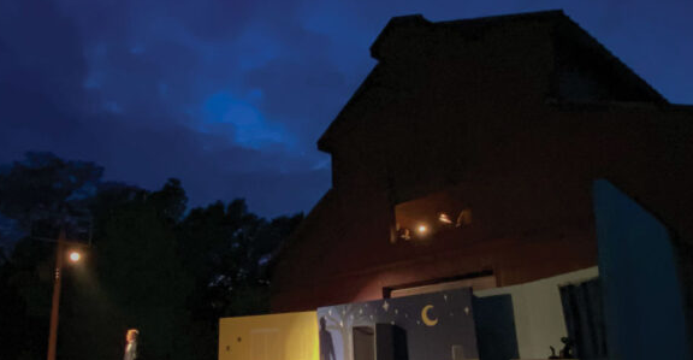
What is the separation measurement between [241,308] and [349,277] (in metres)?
6.45

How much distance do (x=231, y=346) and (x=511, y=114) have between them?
849 cm

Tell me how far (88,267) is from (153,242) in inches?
74.7

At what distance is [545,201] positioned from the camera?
31.9 ft

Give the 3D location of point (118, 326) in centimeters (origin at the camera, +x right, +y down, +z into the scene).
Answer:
(-631, 406, 1442)

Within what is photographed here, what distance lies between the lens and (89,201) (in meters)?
21.9

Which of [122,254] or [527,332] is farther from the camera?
[122,254]

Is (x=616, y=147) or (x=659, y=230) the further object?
(x=616, y=147)

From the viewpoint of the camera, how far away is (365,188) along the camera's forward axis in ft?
42.9

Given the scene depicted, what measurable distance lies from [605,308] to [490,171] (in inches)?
288

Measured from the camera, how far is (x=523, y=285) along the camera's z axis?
882 centimetres

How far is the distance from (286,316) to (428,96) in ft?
19.7

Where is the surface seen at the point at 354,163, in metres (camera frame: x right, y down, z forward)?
(0.15, -0.42, 13.66)

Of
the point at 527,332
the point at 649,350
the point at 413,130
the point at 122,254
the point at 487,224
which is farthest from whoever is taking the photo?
the point at 122,254

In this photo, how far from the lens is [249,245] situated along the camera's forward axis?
881 inches

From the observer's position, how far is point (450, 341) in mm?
9100

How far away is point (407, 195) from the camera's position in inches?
472

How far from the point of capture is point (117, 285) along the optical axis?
14630mm

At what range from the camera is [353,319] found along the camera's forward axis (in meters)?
11.0

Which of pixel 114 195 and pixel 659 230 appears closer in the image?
pixel 659 230

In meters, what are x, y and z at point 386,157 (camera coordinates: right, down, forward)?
(0.90, -0.53, 12.81)

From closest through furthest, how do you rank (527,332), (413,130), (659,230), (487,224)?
(659,230), (527,332), (487,224), (413,130)

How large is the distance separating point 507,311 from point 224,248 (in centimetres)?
1433
